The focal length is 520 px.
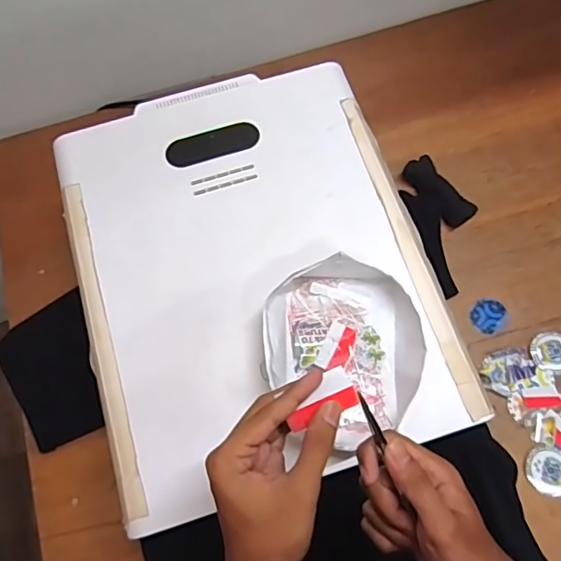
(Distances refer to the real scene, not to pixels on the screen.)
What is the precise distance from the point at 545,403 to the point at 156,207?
58.0 centimetres

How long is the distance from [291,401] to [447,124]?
68.5 centimetres

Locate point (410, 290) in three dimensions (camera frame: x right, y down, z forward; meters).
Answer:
(0.149, 0.012, 0.600)

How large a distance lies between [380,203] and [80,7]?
2.365 ft

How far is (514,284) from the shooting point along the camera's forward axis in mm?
775

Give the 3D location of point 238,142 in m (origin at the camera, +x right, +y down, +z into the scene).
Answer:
(-0.054, -0.180, 0.680)

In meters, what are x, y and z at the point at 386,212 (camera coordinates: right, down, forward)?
(0.129, -0.082, 0.637)

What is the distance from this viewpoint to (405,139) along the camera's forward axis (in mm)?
894

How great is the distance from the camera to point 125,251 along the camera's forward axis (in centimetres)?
63.0

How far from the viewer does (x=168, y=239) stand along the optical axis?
0.634 meters

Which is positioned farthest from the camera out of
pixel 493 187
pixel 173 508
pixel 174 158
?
pixel 493 187

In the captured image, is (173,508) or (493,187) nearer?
(173,508)

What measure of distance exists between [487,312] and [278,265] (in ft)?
1.119

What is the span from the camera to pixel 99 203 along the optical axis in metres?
0.656

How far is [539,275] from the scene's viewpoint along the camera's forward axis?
77.6cm

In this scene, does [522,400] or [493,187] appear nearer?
[522,400]

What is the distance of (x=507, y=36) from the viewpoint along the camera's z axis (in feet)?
2.977

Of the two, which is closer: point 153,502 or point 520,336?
point 153,502

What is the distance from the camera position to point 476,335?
754 millimetres

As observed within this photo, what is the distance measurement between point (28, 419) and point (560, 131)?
3.063 ft

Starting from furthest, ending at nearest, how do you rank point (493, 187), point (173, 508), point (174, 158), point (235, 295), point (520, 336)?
1. point (493, 187)
2. point (520, 336)
3. point (174, 158)
4. point (235, 295)
5. point (173, 508)

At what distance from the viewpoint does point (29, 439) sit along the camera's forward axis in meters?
0.719

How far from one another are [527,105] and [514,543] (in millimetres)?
676
